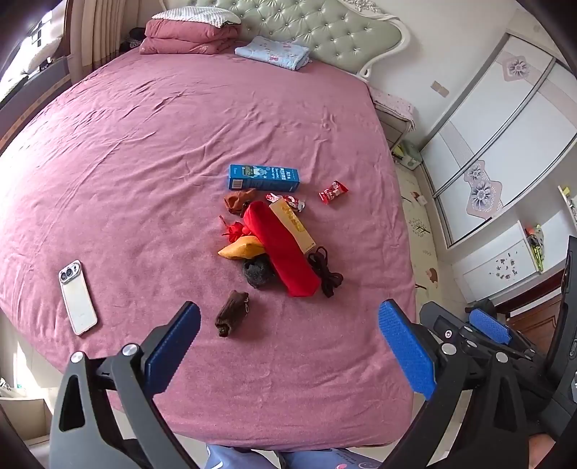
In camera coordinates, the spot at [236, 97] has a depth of 76 centimeters.
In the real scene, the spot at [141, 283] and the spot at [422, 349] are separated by 45 centimeters, point to point.
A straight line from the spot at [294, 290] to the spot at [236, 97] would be 80 centimeters long.
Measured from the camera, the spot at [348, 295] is 48 centimeters away.
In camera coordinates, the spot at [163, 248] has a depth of 41 centimeters.
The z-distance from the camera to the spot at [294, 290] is 39 centimeters.
